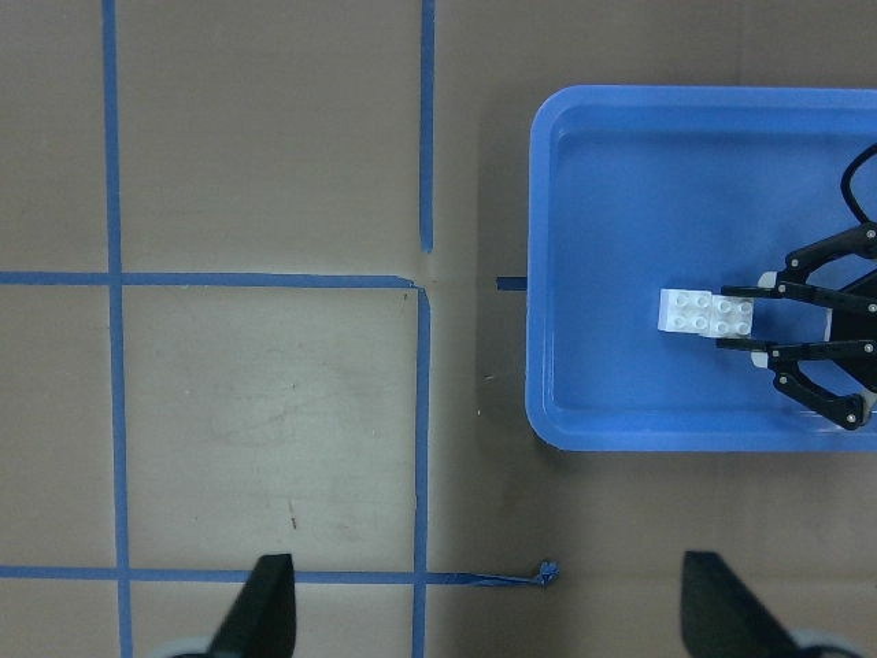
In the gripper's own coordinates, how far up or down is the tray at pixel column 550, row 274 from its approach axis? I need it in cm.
6.3 up
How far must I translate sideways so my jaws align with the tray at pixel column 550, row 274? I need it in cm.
6.9 right
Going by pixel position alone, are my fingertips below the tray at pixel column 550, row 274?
yes
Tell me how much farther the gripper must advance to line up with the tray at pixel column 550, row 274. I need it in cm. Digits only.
34.2
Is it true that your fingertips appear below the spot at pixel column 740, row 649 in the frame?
no
